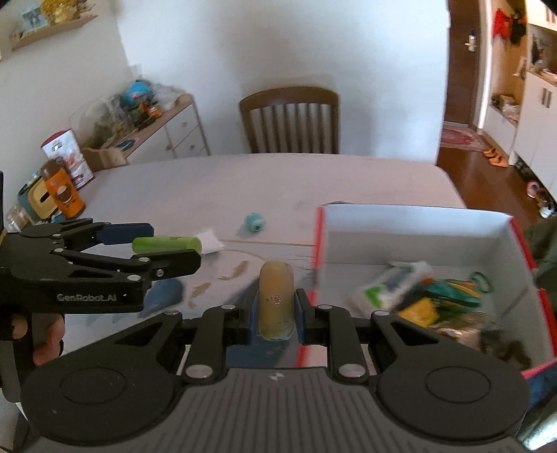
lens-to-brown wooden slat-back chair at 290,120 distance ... 1.139 m.
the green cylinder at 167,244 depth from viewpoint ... 0.197 m.
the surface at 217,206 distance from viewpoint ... 0.525 m.
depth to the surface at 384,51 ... 0.873 m.
